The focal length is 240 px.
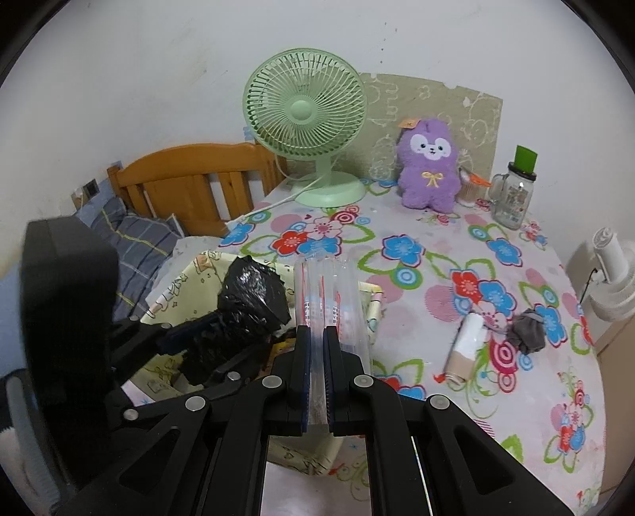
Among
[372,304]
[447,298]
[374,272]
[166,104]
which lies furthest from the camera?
[166,104]

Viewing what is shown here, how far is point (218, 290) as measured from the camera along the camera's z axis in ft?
0.914

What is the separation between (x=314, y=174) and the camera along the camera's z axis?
57.2cm

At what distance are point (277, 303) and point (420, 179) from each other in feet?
1.420

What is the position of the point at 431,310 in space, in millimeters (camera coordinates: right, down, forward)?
(153, 50, 295)

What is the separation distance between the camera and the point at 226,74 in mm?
488

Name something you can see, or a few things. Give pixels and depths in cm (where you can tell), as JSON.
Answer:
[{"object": "grey sock", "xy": [528, 329]}, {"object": "purple plush", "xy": [428, 170], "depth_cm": 43.6}, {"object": "white fan", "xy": [611, 269]}, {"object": "green fan", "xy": [305, 114], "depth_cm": 33.7}, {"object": "black bag", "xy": [249, 293], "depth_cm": 15.6}, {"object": "glass jar", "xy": [512, 198]}]

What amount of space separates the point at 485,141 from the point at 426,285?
44.5 centimetres

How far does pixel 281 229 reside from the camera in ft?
1.496

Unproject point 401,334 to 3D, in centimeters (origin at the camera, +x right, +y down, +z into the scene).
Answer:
(10.3, 7.5, 27.4)

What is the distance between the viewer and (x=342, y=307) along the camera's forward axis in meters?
0.145

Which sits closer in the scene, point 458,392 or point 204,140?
point 458,392

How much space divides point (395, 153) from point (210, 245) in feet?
1.717

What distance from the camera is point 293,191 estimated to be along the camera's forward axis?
21.77 inches

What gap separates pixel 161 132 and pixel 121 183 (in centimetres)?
43.7

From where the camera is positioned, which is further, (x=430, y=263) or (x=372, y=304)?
(x=430, y=263)

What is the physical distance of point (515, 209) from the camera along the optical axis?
0.386 meters

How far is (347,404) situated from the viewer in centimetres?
7.3
